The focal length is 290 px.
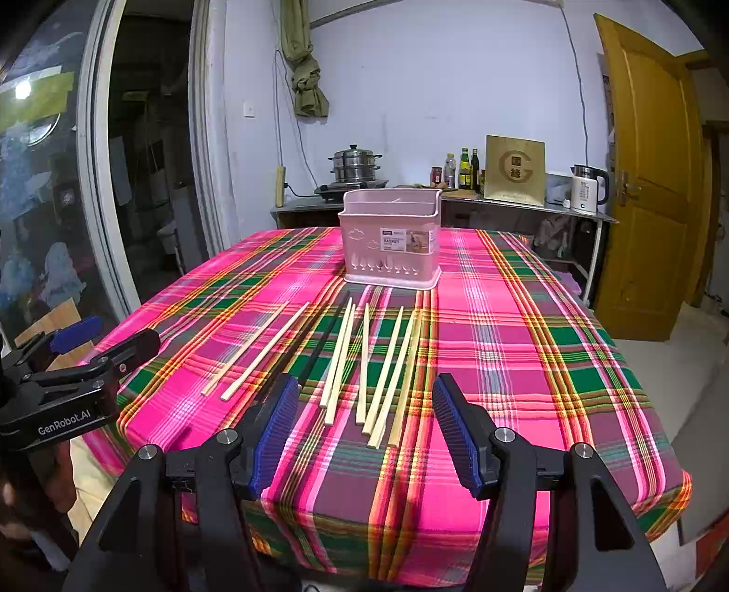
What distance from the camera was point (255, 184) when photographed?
133.7 cm

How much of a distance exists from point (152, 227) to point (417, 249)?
3291 mm

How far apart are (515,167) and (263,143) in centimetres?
127.1

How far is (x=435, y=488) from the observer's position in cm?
15.3

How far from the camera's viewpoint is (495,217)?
151.5cm

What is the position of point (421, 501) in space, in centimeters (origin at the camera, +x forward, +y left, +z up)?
(14.6, -3.7, -13.0)

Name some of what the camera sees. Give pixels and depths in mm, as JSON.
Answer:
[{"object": "pink utensil basket", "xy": [391, 242], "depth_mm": 405}, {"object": "pink plaid tablecloth", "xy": [528, 349], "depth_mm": 270}]

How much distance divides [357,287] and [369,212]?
0.400 feet

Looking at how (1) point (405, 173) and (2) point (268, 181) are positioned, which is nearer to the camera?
(2) point (268, 181)

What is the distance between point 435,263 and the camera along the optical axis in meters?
0.424

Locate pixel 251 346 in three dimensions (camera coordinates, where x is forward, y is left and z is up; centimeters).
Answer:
(31.3, 13.3, -5.8)

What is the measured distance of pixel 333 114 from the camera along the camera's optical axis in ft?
5.281

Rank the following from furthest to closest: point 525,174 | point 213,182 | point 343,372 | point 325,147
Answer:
point 325,147 → point 213,182 → point 525,174 → point 343,372

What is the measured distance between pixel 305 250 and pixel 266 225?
3.247ft

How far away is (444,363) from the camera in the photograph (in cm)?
26.8

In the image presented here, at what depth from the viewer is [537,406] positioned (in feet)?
0.658

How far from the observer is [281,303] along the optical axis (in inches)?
16.04

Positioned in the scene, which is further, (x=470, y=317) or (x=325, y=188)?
(x=325, y=188)
